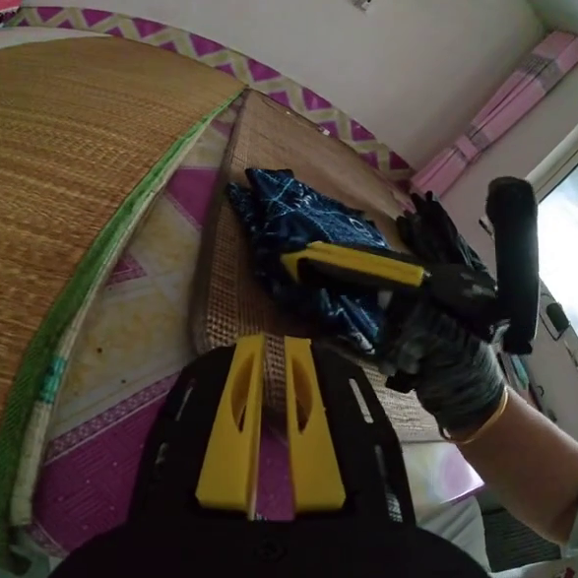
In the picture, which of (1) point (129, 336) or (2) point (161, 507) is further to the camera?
(1) point (129, 336)

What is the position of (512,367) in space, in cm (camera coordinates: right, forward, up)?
(113.5, 109.4, -34.6)

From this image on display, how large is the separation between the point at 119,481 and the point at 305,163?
992 mm

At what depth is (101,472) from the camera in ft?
0.475

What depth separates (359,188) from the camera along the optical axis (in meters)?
1.193

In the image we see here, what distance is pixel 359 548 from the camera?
0.038 meters

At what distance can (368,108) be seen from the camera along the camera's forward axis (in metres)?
2.116

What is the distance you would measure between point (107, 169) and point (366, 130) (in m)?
2.469

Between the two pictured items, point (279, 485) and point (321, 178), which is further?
point (321, 178)

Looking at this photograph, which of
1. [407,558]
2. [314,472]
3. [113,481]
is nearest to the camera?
[407,558]

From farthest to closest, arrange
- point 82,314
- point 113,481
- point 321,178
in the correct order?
point 321,178, point 82,314, point 113,481

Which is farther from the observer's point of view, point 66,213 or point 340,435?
point 66,213

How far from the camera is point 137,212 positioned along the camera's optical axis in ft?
1.029

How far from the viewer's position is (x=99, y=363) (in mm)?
198

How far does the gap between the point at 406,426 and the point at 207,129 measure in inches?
32.64

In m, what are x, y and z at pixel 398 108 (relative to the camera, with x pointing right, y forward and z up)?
(0.953, 2.098, 1.613)

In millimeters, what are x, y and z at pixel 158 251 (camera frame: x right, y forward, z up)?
(-163, 325, 51)

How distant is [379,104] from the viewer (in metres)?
2.088

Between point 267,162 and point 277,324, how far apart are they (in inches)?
21.00

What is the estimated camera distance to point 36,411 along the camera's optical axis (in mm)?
127

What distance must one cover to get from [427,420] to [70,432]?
0.486 meters

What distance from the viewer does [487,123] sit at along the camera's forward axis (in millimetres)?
1807

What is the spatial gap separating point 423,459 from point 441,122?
281.4 centimetres
